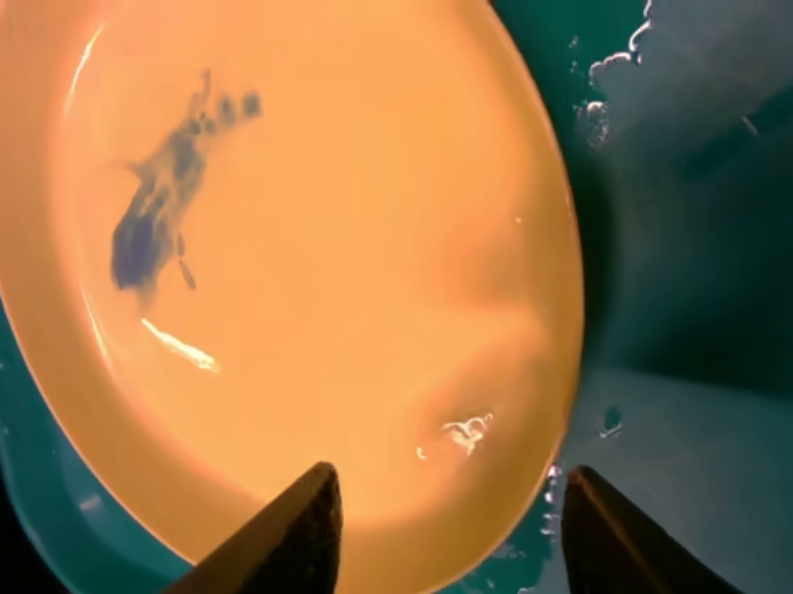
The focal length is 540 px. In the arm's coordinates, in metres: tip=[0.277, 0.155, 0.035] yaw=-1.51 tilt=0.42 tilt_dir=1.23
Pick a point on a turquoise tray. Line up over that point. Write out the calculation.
Turquoise tray: pixel (777, 150)
Spot straight below the gripper: (508, 407)
Offset right in the image: about 0.048 m
Offset up in the image: about 0.059 m
Image right, in the arm's axes = (cos(yaw), sin(yaw)) = (cos(-1.51), sin(-1.51)) = (0.061, -0.998)
Image up, in the arm's axes = (-sin(yaw), cos(yaw)) = (0.998, 0.061)
Move = offset right * image right + offset up * image up = 0.048 * (0.061, -0.998) + 0.059 * (0.998, 0.061) = (0.062, -0.044) m
Goal = tip + move = (0.277, 0.155) + (0.062, -0.044) = (0.339, 0.111) m
Distance to move = sqrt(0.062^2 + (-0.044)^2) = 0.076 m
Already lined up (within 0.02 m)? 0.076 >= 0.02, so no
